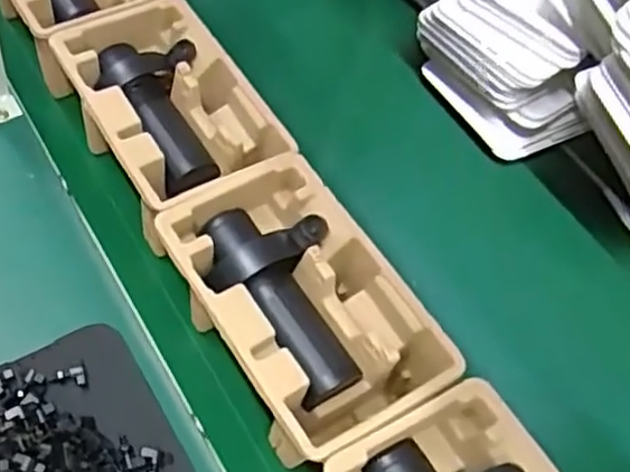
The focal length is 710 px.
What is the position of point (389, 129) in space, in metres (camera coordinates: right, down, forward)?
(0.094, -0.144, 1.004)

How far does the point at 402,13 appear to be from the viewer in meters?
0.93

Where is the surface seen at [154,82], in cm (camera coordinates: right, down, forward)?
(-15.5, -14.9, 67.2)

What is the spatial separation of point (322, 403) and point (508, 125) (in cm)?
40.9

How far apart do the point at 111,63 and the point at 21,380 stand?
1.012ft

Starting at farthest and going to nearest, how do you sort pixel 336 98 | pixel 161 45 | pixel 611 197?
1. pixel 336 98
2. pixel 611 197
3. pixel 161 45

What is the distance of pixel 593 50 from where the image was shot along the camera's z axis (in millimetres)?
827

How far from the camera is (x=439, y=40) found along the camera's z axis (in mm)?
854

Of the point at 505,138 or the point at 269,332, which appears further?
the point at 505,138

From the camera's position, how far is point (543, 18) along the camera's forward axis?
2.768ft

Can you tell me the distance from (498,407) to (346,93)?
0.60 metres

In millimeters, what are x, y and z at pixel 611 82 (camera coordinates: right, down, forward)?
(278, -149, 768)

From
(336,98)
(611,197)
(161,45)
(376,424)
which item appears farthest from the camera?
(336,98)

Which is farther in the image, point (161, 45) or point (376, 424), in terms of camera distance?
point (161, 45)

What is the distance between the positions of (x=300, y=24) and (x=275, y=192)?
53.4 cm

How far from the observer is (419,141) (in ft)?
3.19

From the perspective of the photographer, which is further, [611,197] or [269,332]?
[611,197]

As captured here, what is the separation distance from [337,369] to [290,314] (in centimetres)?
5.6

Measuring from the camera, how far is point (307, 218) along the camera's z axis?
596 millimetres

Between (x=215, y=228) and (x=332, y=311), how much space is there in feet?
0.38

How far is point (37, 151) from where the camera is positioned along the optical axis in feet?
2.30

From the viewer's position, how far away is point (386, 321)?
59.1 cm

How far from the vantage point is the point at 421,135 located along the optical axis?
3.162ft
